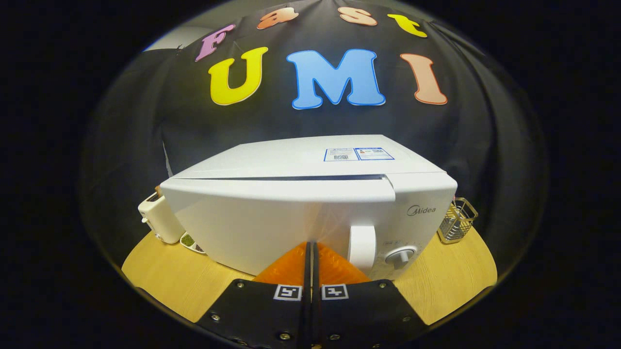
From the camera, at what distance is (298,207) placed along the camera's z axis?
0.395 ft

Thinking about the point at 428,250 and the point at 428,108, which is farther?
the point at 428,108

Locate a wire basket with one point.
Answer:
(458,219)

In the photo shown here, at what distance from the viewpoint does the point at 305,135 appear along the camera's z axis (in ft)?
1.90

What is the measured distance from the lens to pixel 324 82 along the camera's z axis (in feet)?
1.57

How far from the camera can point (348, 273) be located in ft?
0.28

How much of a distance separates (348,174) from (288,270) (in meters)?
0.10

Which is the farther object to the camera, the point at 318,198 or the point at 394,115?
the point at 394,115

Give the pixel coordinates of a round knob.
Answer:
(401, 256)

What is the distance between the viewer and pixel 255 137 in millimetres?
601

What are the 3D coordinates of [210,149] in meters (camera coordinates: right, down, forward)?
(-0.500, -0.173, 0.635)

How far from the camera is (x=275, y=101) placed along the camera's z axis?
52.9cm

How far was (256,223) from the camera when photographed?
5.52 inches

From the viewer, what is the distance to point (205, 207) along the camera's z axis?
0.479 ft

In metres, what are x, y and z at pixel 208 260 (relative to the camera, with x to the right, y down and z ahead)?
(-0.269, 0.232, 0.285)

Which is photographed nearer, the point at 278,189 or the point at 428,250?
the point at 278,189

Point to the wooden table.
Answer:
[450, 285]

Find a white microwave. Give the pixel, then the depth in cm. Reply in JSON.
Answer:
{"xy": [291, 213], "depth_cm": 12.5}

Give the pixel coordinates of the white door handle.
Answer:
(362, 246)

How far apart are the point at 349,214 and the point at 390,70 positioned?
0.65m

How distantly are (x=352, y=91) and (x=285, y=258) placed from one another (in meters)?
0.60

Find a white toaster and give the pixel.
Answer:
(157, 219)

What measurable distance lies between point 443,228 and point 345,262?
365mm
